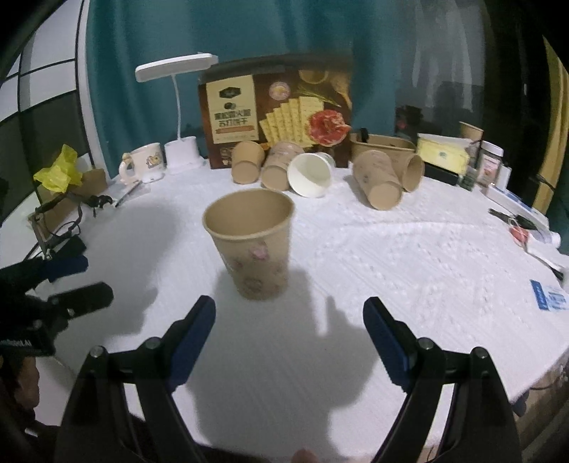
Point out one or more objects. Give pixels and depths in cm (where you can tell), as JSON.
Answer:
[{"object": "crumpled yellow bag", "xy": [58, 171]}, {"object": "cream mug", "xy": [145, 160], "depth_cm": 46.4}, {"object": "white desk lamp", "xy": [177, 67], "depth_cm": 28.4}, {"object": "cracker box", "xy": [274, 107], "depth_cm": 38.9}]

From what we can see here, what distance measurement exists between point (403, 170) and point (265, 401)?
376mm

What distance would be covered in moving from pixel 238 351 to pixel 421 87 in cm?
121.6

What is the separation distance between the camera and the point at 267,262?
0.164 meters

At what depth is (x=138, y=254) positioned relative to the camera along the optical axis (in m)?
0.255

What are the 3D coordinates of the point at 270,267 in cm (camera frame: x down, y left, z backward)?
(2.3, 1.3, -16.9)

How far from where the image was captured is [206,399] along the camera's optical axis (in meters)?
0.123

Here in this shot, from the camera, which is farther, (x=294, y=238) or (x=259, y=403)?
(x=294, y=238)

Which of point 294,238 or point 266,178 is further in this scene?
point 266,178

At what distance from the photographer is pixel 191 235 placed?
28.5 centimetres

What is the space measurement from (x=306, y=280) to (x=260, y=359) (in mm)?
93

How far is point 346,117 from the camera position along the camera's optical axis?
385 millimetres

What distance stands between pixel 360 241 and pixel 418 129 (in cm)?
98.0

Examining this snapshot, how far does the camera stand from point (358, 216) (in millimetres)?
299

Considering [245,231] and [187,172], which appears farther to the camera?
[187,172]

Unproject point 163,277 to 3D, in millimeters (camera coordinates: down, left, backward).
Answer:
(46, 144, -223)

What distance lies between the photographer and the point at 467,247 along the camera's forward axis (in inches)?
8.94

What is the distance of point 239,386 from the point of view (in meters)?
0.134
